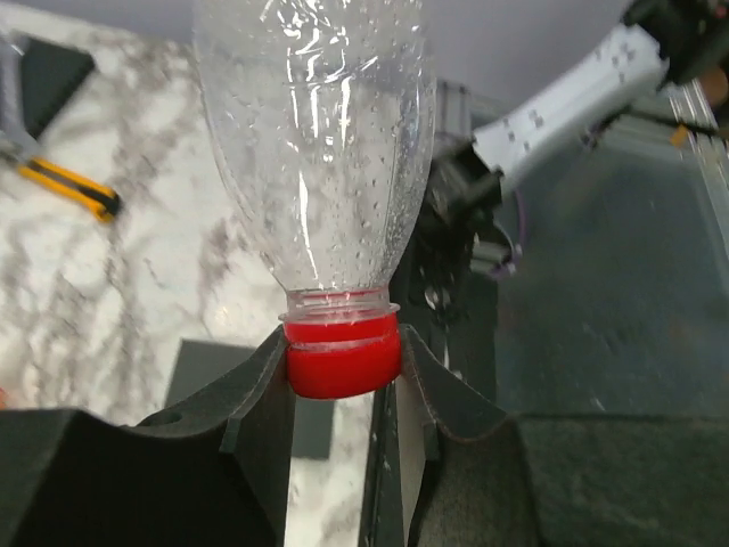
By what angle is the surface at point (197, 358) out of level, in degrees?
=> 1 deg.
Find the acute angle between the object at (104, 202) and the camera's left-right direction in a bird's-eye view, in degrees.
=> 27 deg.
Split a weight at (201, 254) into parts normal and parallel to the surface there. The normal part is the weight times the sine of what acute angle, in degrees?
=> 90 deg.
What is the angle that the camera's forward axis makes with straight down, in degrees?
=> 31 deg.
